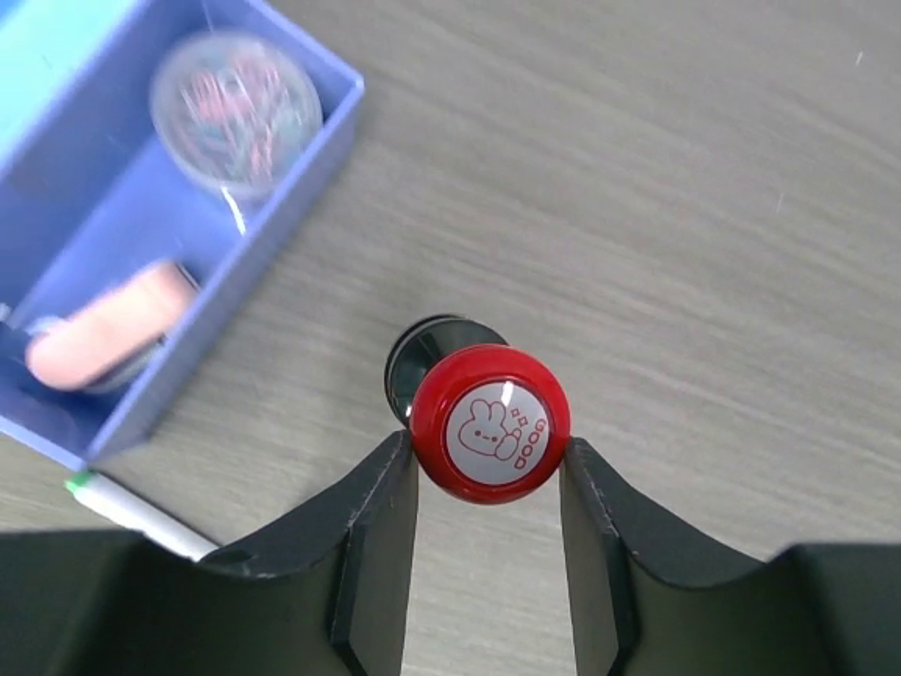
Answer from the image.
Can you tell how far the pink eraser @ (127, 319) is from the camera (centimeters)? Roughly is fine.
24 centimeters, roughly.
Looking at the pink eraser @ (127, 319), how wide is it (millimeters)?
I'd say 25 millimeters.
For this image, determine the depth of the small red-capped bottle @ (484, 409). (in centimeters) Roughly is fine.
Approximately 13 centimeters.
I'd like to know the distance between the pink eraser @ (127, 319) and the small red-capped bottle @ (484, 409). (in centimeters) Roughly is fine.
I'd say 18 centimeters.
